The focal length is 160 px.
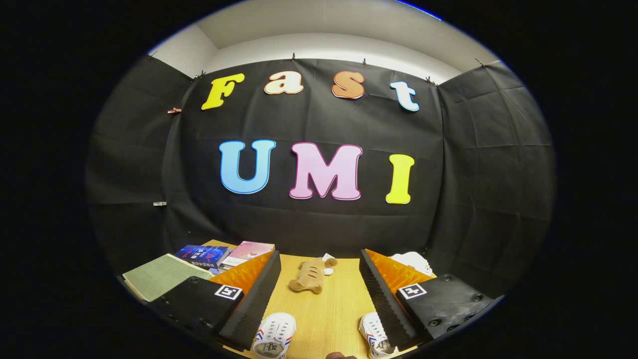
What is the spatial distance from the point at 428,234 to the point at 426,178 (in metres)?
0.40

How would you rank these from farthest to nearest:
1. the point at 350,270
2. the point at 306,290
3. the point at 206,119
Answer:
1. the point at 206,119
2. the point at 350,270
3. the point at 306,290

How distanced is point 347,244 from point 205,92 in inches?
57.09

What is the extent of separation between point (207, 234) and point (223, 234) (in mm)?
126

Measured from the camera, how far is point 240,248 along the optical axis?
58.1 centimetres

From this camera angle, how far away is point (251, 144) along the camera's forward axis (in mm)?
765

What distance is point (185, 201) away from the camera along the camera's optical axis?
2.581 ft

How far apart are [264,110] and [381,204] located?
0.84 m

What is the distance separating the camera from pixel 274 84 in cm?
74.0

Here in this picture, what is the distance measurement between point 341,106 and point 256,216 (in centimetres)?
80.1

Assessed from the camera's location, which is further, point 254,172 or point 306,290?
point 254,172

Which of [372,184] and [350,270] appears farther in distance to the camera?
[372,184]

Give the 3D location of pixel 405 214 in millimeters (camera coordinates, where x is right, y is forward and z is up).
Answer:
(464, 817, -180)

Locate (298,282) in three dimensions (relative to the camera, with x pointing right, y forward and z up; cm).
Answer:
(-7.9, 45.2, -36.9)

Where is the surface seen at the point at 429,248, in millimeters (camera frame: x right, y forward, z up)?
(690, 820, -460)

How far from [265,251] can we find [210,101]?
41.61 inches

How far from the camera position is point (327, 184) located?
31.18 inches

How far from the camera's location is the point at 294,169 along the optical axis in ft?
2.57

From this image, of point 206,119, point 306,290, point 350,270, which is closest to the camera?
point 306,290

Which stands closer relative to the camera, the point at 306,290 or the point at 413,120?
the point at 306,290

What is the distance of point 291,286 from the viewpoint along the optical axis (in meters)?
0.44

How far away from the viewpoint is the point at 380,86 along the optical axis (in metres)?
0.76

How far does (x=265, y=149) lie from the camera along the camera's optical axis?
770 millimetres
